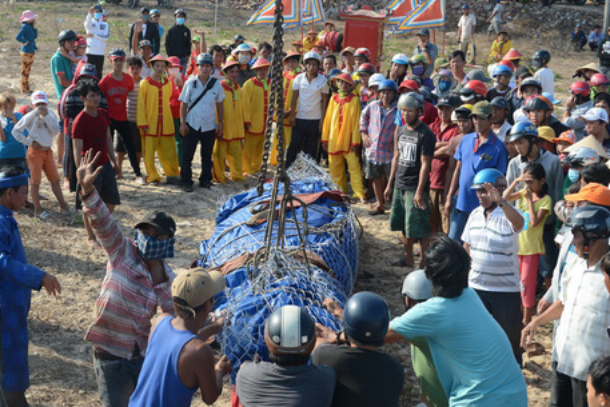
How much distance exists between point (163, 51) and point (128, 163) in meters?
8.44

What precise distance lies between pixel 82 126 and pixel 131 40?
656 cm

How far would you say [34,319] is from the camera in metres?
6.75

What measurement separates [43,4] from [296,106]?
18.5 meters

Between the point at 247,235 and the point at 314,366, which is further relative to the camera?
the point at 247,235

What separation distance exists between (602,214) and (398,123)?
4.44 meters

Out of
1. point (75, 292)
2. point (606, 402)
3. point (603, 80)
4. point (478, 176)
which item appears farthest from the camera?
point (603, 80)

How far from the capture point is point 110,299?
14.5ft

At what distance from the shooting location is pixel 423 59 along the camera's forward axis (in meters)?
11.6

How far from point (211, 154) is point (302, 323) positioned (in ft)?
23.8

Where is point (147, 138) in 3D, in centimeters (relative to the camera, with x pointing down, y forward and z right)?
(-82, 1023, -198)

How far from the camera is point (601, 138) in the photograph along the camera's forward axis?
7.14 m

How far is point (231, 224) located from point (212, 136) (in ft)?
12.2

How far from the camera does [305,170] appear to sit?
323 inches

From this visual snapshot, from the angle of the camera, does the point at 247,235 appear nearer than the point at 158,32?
Yes

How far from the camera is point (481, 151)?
6.81 meters

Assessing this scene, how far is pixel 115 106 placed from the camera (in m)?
9.94

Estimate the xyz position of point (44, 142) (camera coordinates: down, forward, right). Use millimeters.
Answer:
(-654, 8656, -2764)

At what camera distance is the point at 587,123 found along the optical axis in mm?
7141

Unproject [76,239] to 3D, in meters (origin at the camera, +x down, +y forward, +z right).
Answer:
(0.37, 8.49, -2.36)

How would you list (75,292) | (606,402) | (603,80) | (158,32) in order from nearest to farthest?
(606,402) → (75,292) → (603,80) → (158,32)

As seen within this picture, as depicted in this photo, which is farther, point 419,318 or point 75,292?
point 75,292

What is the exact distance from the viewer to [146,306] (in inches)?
177
